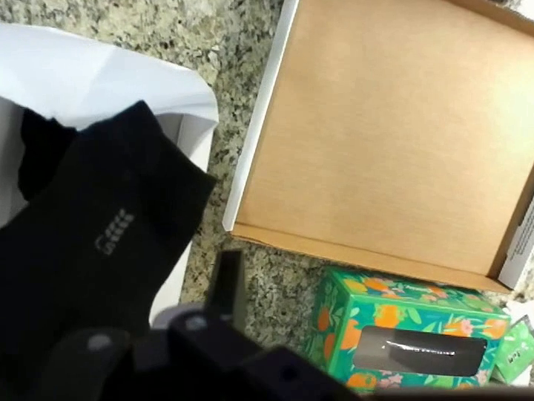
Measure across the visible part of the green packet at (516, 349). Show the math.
Actual size ~ 8.8 cm
Opposite edges: (493, 378), (533, 329)
Size in the image = sqrt((533 - 493)**2 + (378 - 329)**2) = 63 px
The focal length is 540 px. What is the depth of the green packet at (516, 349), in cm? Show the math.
Distance = focal length * actual size / size in the image = 540 * 8.8 / 63 = 75.4 cm
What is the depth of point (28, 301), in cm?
24.7
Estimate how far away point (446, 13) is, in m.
0.632
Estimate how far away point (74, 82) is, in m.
0.279
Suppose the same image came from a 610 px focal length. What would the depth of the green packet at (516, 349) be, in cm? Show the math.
Distance = focal length * actual size / size in the image = 610 * 8.8 / 63 = 85.2 cm
